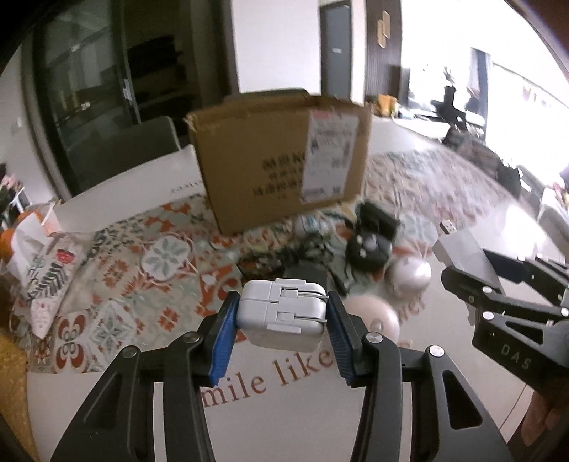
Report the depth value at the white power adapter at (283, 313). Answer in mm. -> 98 mm
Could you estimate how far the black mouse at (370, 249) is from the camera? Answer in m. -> 0.236 m
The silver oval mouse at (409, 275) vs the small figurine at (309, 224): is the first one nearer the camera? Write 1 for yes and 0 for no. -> 1
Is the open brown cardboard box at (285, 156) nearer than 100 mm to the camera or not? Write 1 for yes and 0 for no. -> 0
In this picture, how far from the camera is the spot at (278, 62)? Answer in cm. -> 109.2 cm
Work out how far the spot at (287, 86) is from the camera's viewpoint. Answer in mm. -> 1247 mm
